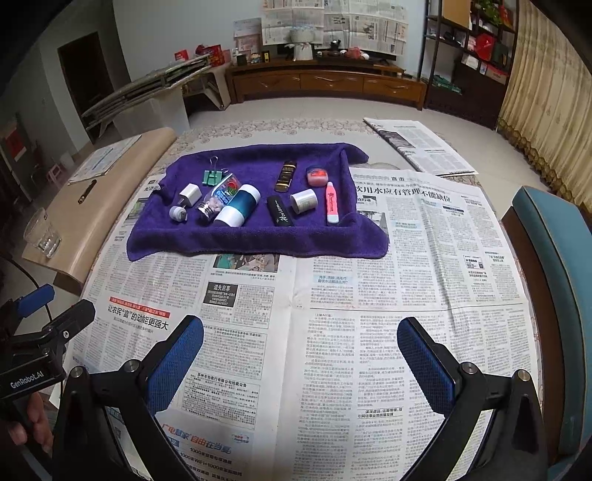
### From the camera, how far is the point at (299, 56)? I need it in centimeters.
It's 140.8 cm away.

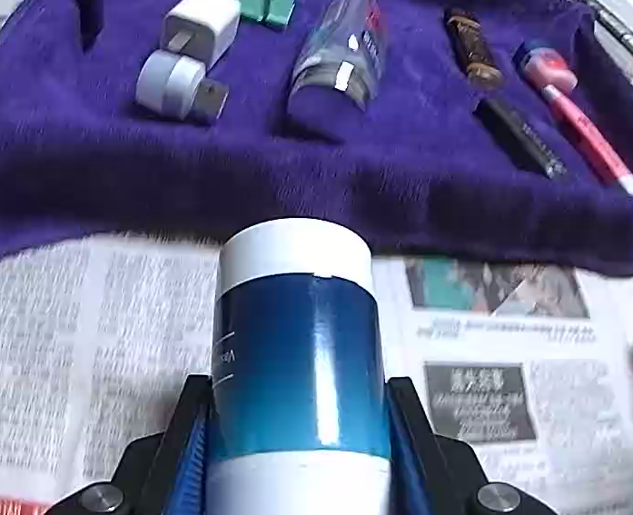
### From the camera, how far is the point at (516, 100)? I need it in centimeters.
It's 29.7 cm away.

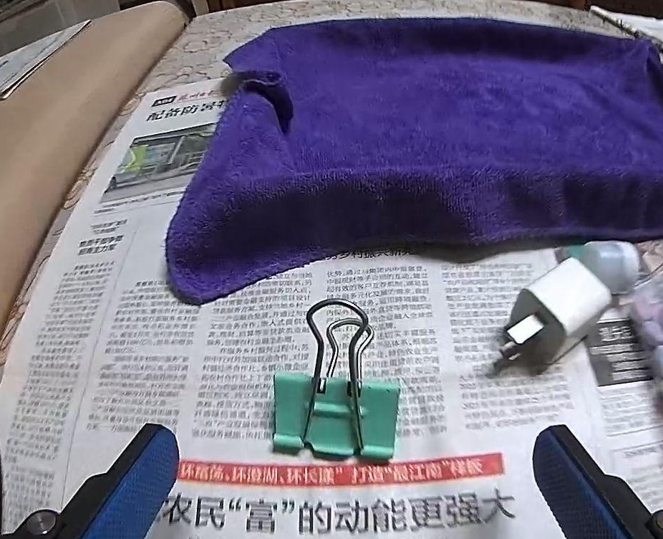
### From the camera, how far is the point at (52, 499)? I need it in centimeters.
It's 13.2 cm away.

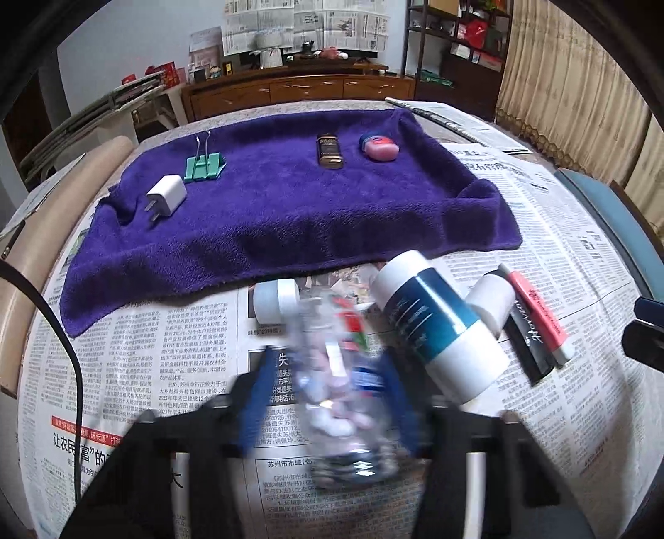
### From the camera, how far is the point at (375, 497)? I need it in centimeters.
It's 8.5 cm away.

